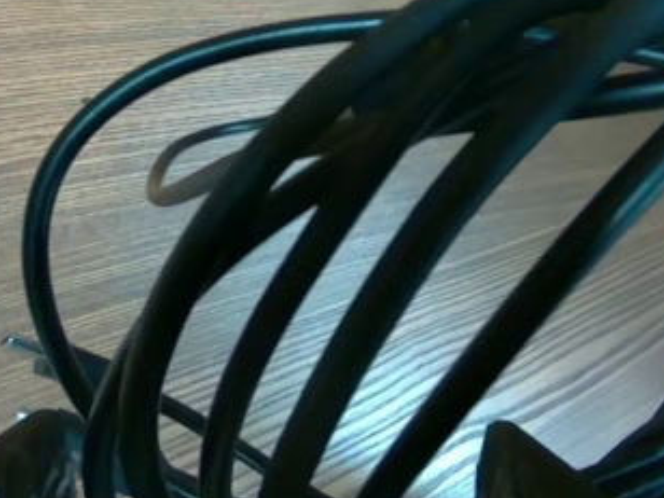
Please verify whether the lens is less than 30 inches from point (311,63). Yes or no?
Yes

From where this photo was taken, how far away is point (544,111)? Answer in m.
Close to 0.078 meters.

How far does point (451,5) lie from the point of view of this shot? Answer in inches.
The depth is 3.2 inches.

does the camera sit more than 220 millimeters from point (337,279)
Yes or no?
Yes

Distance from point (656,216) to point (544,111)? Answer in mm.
About 663 millimeters apart.

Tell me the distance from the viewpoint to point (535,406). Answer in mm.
Its depth is about 559 millimeters.

